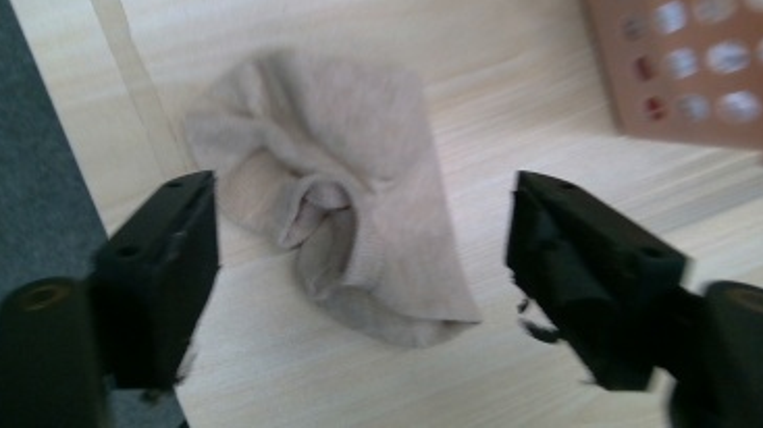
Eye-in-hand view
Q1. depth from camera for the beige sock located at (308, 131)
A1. 0.168 m

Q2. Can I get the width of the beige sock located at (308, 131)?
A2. 0.079 m

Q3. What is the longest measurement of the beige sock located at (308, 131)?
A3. 0.116 m

